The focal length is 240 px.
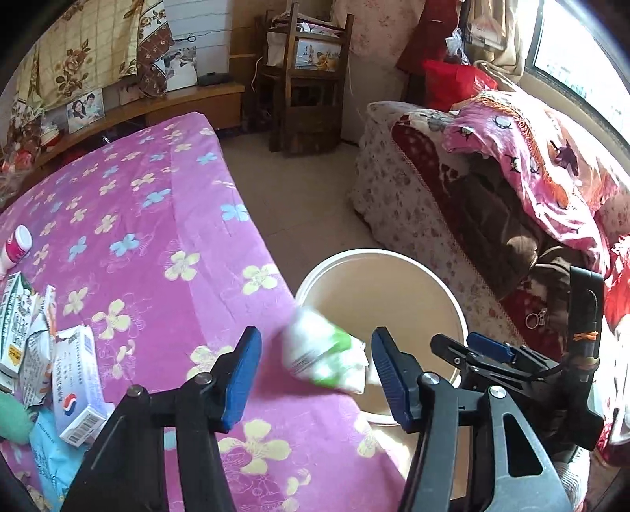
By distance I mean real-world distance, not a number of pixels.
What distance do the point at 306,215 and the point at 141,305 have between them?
2.724 feet

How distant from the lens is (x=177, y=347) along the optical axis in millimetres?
169

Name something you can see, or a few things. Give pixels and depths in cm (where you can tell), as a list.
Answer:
- cream bucket (398, 258): 37.9 cm
- pink flowered cloth (150, 221): 24.9 cm
- wooden shelf (311, 75): 97.9 cm
- small pink-capped bottle (16, 246)

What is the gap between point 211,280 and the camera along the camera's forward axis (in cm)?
21.3

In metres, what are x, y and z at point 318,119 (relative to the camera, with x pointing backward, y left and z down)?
(-1.150, -0.022, -0.832)

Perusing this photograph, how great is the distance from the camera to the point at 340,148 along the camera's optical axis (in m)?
1.426

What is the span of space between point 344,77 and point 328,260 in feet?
4.253

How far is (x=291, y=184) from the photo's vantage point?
42.79 inches

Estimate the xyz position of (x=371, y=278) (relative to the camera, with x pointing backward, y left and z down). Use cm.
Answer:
(-41.2, -9.9, 1.4)

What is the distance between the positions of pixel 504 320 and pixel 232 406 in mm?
599

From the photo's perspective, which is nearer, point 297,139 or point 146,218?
point 146,218

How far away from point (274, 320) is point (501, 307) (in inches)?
20.36

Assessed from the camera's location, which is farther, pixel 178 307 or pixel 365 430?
pixel 178 307

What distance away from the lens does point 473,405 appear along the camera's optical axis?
2.50 inches

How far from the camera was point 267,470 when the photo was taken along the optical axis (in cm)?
12.4

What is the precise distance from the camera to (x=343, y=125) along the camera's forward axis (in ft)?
4.349

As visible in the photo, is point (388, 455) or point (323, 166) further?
point (323, 166)

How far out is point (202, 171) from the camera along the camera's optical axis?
32.3 cm
